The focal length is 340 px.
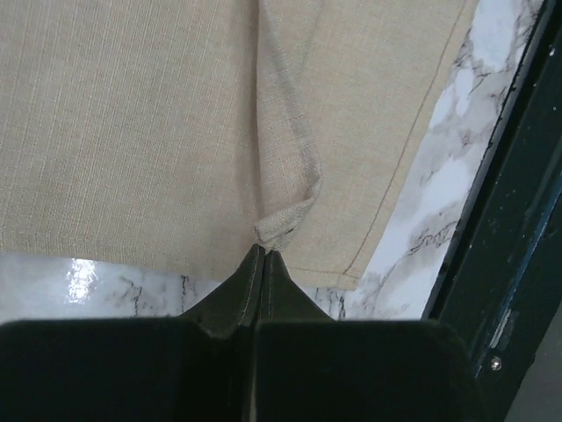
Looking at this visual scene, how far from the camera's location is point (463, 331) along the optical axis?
26.7cm

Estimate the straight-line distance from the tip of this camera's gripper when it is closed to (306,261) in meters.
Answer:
0.06

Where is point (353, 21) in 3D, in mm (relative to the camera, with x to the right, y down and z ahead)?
(36, -99, 175)

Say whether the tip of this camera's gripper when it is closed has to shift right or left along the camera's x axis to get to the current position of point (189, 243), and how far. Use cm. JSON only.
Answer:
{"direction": "left", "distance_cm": 4.2}

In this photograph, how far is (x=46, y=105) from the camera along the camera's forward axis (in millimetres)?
142

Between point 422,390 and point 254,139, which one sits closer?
point 422,390

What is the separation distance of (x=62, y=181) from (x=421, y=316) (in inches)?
9.30

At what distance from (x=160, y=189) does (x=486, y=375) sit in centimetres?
29.6

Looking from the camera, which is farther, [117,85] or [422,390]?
[117,85]

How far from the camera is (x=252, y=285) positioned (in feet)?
0.33

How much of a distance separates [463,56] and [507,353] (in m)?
0.24

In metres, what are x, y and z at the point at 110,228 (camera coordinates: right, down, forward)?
(-0.082, 0.006, 0.162)

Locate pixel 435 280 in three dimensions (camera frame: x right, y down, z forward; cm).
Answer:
(10.8, 4.7, 24.2)

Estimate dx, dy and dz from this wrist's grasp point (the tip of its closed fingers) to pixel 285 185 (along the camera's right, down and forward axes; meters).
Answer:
(0.007, -0.032, 0.009)

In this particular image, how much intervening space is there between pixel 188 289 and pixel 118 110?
0.310 ft

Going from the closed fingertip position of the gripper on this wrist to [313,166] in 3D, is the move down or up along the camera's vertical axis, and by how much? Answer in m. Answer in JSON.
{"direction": "up", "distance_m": 0.041}

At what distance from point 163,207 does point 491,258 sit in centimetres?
23.5

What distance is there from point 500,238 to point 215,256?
210 millimetres

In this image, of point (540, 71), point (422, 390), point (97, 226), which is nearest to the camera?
point (422, 390)

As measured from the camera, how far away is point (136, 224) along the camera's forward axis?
166 mm

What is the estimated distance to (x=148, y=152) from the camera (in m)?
0.16

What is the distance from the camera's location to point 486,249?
252 mm

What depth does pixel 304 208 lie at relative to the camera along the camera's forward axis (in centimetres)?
15.2

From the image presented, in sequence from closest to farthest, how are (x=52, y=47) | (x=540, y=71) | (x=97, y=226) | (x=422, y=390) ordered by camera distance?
1. (x=422, y=390)
2. (x=52, y=47)
3. (x=97, y=226)
4. (x=540, y=71)

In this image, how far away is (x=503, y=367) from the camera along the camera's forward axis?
288mm

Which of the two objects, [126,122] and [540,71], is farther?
[540,71]

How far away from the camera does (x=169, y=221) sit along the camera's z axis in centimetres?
17.1
